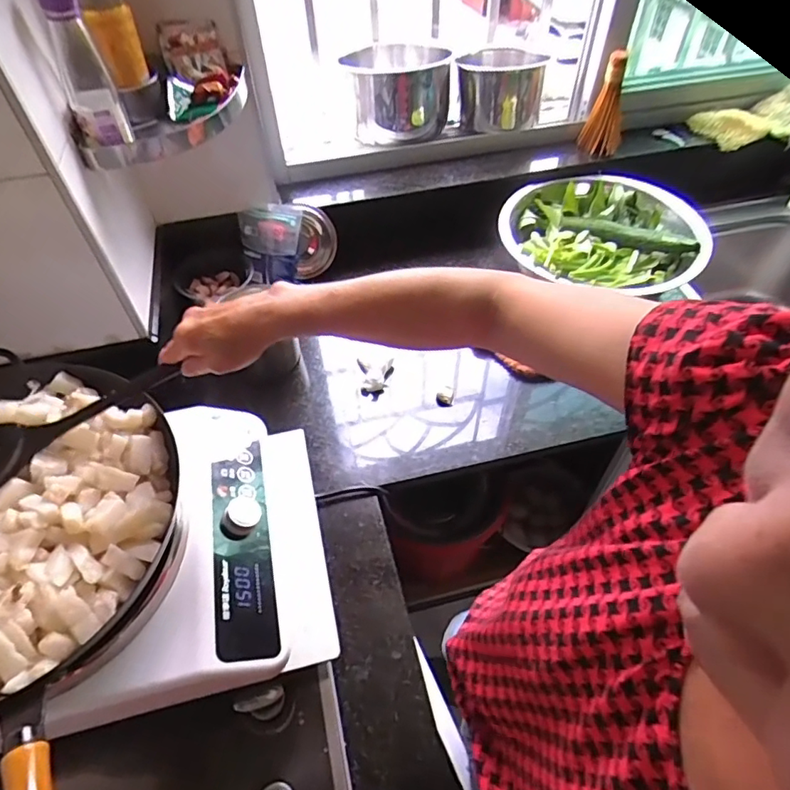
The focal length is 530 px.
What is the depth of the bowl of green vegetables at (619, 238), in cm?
99.3
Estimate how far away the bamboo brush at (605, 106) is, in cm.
106.7
